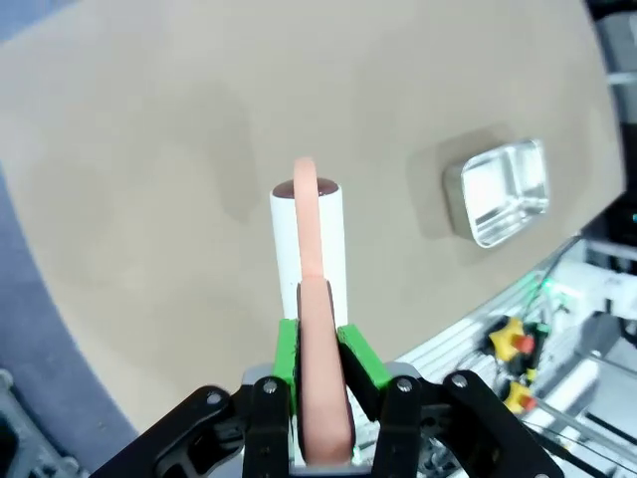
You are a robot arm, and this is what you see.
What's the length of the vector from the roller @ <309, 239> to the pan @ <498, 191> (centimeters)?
46.6 centimeters
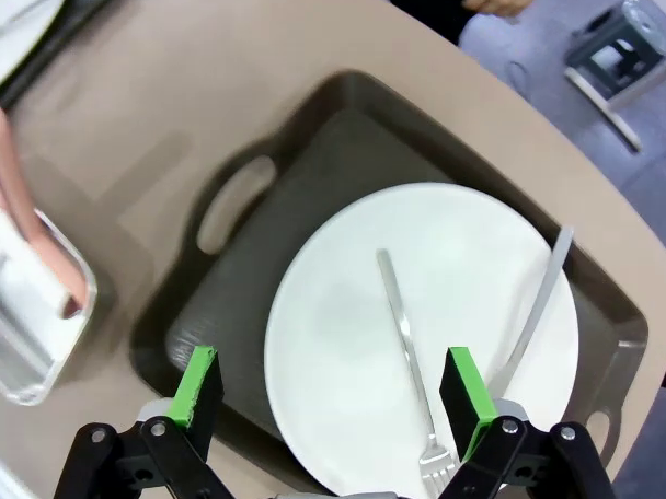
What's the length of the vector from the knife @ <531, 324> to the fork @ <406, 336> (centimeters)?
10.9 centimeters
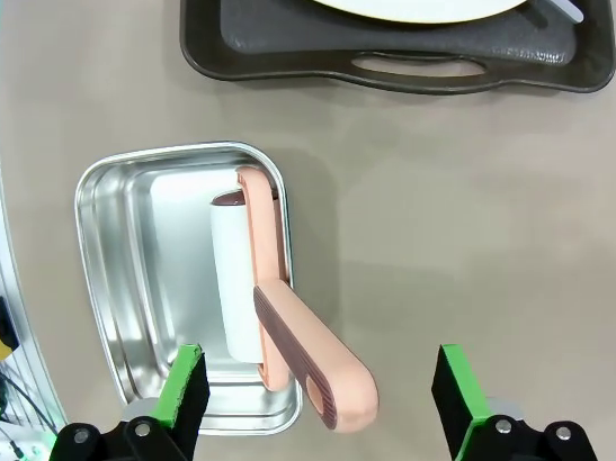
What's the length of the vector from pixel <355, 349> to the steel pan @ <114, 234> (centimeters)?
18.9 centimeters
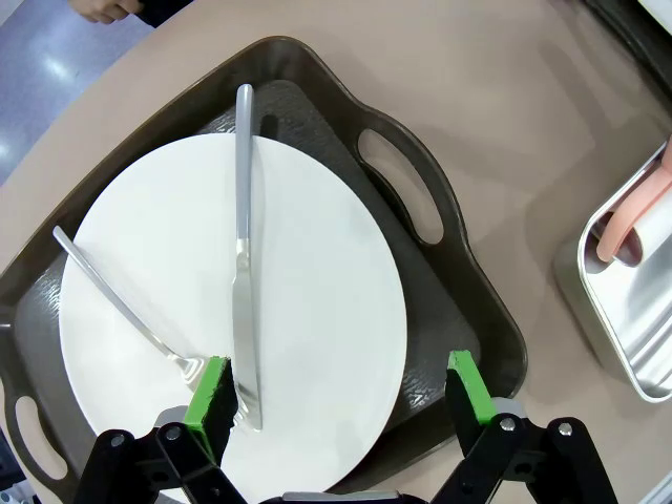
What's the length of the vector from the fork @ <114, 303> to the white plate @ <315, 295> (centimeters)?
14.2 centimeters
